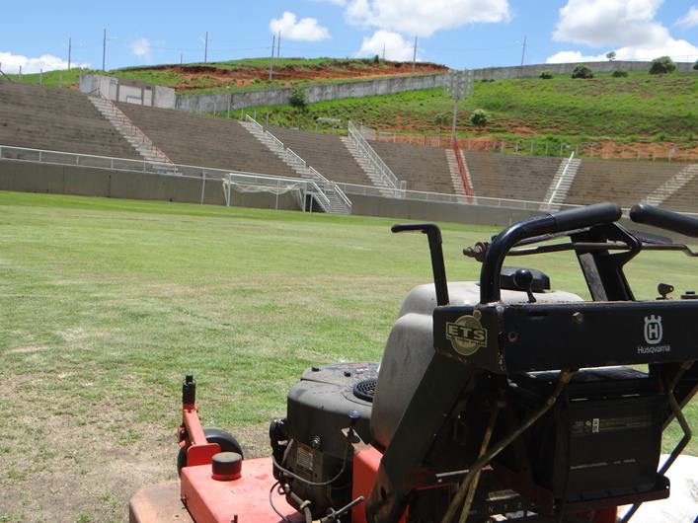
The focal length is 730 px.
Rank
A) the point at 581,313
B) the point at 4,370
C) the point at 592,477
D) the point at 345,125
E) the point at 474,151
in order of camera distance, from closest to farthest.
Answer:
the point at 581,313 → the point at 592,477 → the point at 4,370 → the point at 474,151 → the point at 345,125

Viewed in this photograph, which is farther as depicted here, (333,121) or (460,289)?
(333,121)

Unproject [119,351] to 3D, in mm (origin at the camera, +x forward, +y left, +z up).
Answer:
(5574, 1751, -690)

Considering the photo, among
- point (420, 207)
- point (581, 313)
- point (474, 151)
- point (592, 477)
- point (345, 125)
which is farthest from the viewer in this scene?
point (345, 125)

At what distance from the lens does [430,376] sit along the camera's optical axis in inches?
65.5

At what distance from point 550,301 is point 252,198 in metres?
37.0

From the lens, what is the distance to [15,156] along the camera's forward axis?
31844 mm

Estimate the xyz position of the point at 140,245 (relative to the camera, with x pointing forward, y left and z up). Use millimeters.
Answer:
(13781, 3936, 308)

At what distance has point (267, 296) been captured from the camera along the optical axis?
876cm

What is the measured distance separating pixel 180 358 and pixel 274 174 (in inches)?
1536

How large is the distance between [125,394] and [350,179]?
42.6m

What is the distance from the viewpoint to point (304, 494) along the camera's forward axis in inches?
95.9

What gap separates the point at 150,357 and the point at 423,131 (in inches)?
2734

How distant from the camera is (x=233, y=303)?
808 centimetres

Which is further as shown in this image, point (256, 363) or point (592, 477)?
point (256, 363)

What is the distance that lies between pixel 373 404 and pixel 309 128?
71.2m

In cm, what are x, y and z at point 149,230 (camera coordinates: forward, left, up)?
(1767, 483, 75)

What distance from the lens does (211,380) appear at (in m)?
4.96

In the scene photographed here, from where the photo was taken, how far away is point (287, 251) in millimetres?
15250

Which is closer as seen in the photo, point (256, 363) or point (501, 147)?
point (256, 363)

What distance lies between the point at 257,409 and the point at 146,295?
412cm

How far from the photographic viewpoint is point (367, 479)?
206cm

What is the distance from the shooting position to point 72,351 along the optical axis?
5457mm
